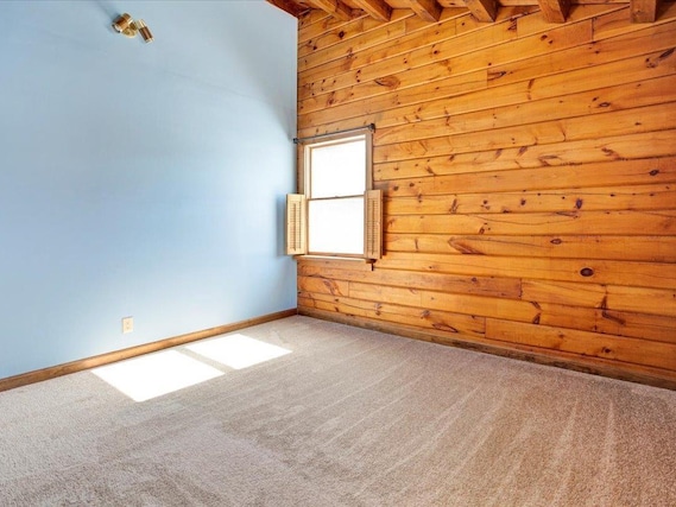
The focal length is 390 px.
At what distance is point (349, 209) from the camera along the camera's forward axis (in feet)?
13.6

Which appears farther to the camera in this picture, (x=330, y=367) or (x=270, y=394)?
(x=330, y=367)

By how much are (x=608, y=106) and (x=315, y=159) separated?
2.85m

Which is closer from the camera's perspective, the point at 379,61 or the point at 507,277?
the point at 507,277

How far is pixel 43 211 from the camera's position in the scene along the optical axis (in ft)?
8.87

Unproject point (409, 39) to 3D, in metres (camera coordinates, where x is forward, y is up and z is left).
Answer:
(3.54, 1.98, -0.66)

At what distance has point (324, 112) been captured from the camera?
13.9 ft

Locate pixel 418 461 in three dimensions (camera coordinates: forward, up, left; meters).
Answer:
(1.70, -0.92, -0.36)

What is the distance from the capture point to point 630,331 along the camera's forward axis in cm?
251

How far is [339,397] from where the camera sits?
238 cm

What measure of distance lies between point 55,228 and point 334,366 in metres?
2.19

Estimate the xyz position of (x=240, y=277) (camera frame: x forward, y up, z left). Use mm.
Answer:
(4011, -244, 994)

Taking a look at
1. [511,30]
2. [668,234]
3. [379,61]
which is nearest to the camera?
[668,234]

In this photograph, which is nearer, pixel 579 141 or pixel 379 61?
pixel 579 141

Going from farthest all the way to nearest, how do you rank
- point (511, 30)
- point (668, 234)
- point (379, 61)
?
point (379, 61) → point (511, 30) → point (668, 234)

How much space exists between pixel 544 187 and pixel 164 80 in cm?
320

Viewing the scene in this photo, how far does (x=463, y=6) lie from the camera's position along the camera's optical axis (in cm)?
313

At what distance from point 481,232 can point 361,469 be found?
214 cm

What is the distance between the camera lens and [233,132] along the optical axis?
153 inches

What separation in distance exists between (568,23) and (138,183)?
3.46m

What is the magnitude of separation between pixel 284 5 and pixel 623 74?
3467mm

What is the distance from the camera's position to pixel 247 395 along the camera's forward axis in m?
2.43

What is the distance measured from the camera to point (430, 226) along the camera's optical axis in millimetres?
3440
